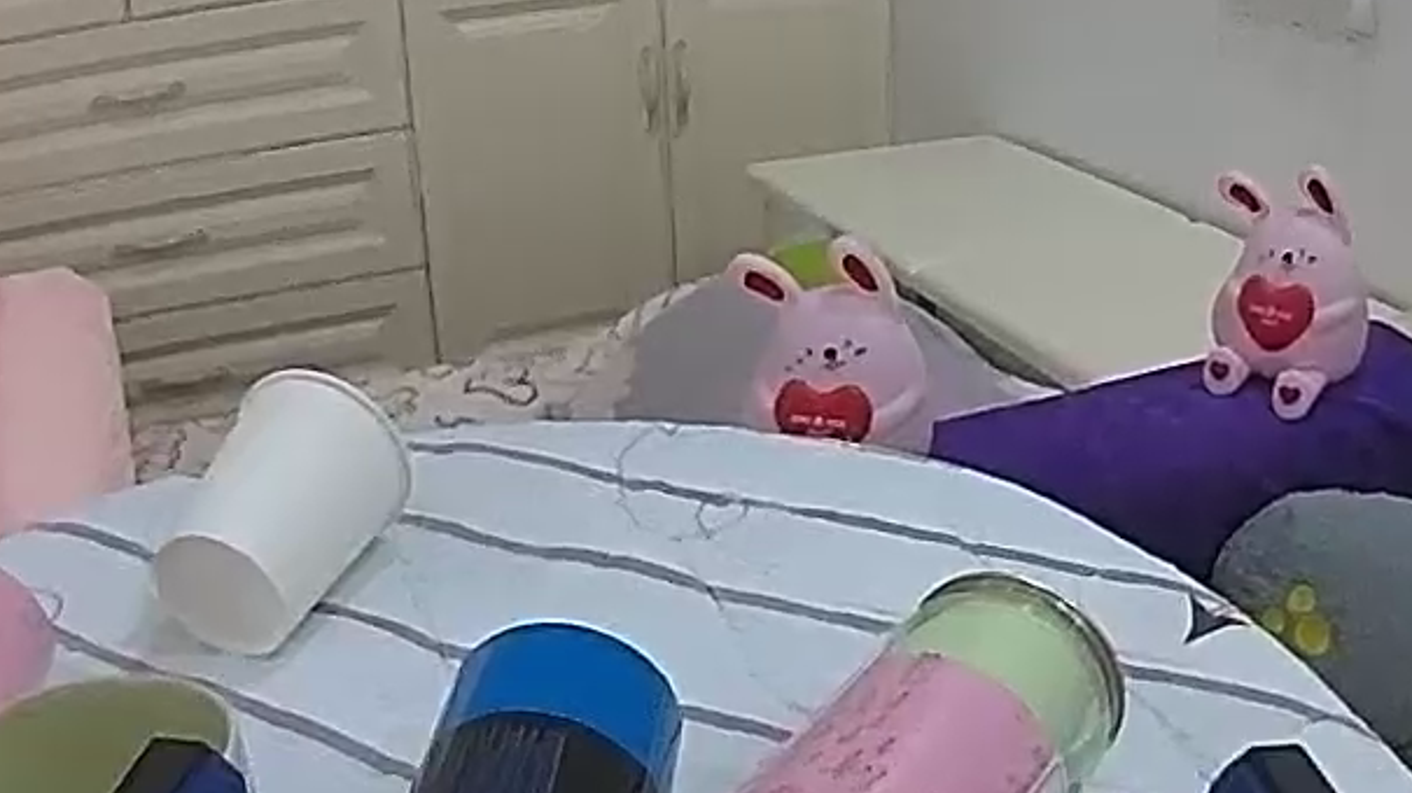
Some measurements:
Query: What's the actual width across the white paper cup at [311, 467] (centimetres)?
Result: 5.9 centimetres
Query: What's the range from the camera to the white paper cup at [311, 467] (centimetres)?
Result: 48.3 centimetres
